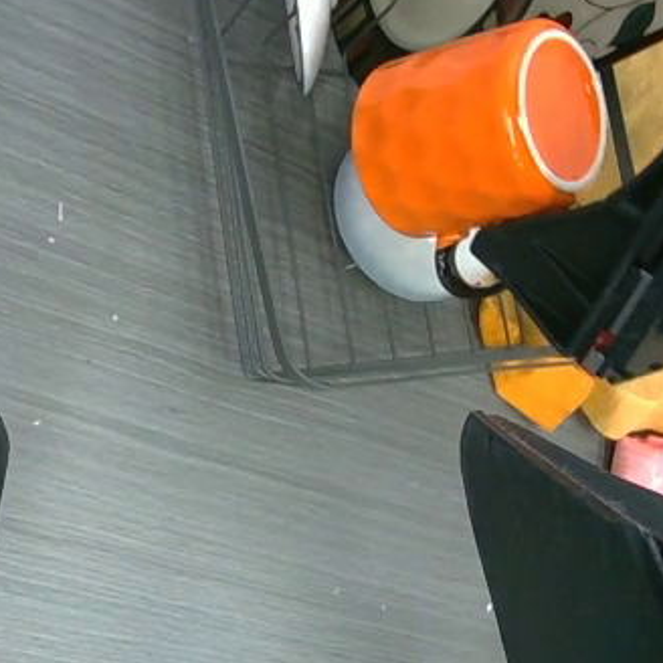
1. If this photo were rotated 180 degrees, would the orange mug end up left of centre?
yes
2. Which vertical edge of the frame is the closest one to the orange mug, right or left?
right
